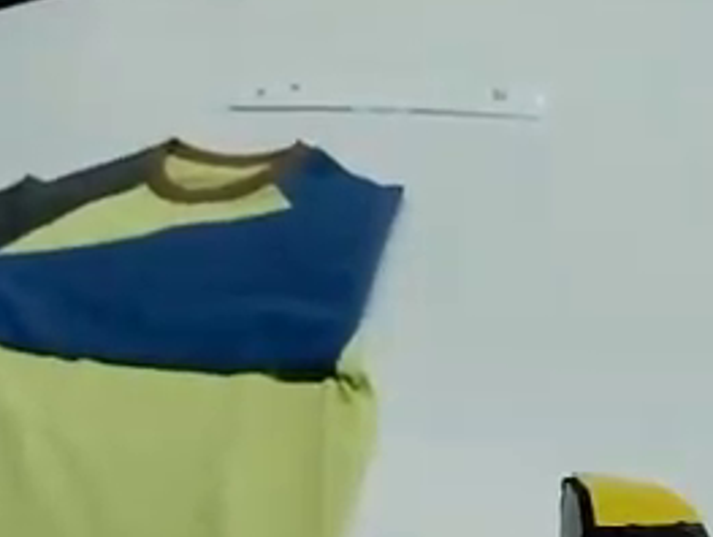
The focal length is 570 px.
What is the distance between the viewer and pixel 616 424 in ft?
0.850

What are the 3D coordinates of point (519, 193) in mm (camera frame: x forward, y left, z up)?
(395, -117, 51)

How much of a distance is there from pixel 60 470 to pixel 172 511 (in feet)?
0.225

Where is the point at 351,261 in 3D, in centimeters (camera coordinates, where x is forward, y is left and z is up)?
(35.2, 0.3, 0.4)

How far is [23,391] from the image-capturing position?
29.5 cm

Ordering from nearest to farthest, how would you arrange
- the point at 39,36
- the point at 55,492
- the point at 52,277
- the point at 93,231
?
1. the point at 55,492
2. the point at 52,277
3. the point at 93,231
4. the point at 39,36

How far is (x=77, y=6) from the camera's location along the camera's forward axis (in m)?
0.974

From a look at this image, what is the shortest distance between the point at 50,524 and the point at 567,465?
0.822 feet

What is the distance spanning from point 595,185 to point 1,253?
458 mm

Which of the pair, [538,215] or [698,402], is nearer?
[698,402]

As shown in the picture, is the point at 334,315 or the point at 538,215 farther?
the point at 538,215

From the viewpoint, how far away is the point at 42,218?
428mm

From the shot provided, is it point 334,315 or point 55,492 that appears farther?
point 334,315

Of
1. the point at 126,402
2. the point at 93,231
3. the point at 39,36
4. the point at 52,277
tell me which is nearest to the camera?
the point at 126,402

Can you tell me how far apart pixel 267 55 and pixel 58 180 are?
0.281 metres

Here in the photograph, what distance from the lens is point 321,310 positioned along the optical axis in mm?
322

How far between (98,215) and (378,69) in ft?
1.029

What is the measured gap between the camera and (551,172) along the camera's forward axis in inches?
16.07

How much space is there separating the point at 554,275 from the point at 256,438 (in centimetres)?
19.7

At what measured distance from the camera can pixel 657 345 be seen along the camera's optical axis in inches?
11.33

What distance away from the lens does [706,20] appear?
60.8cm

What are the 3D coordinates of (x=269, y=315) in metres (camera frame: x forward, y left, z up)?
(0.322, 0.049, -0.027)

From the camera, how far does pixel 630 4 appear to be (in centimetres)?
65.4
